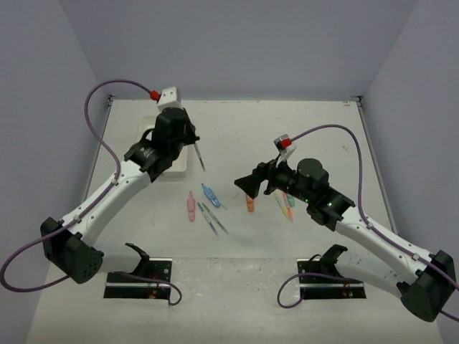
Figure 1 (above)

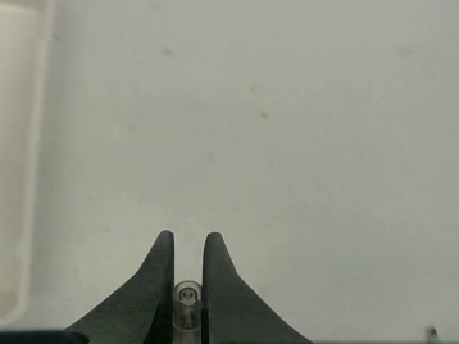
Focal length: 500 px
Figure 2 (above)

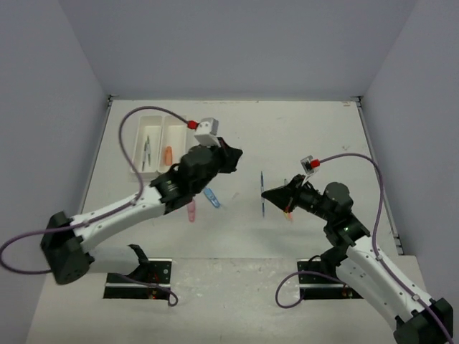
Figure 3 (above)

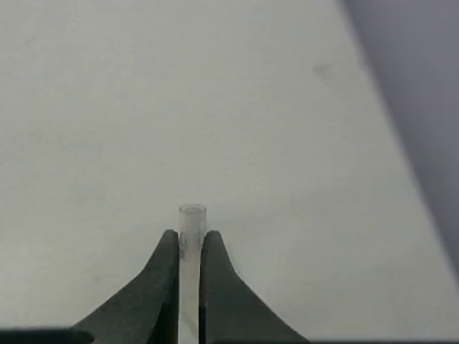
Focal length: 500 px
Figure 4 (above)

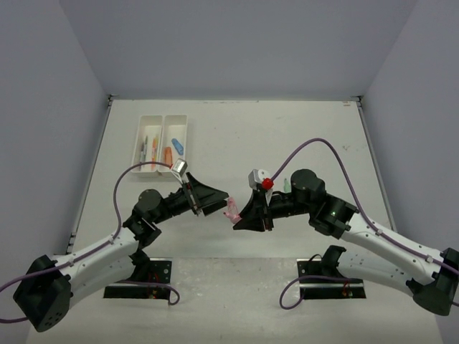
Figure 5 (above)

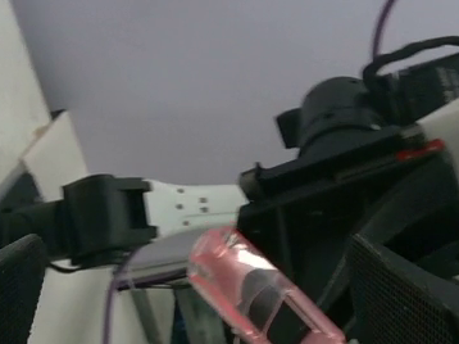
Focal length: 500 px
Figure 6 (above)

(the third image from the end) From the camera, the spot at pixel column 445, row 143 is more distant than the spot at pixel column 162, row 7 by 182 millimeters.
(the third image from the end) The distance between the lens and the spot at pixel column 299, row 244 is 500 millimeters.
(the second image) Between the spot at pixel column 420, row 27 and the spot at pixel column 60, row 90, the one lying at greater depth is the spot at pixel column 420, row 27.
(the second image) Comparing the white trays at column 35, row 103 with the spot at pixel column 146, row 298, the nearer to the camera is the spot at pixel column 146, row 298.
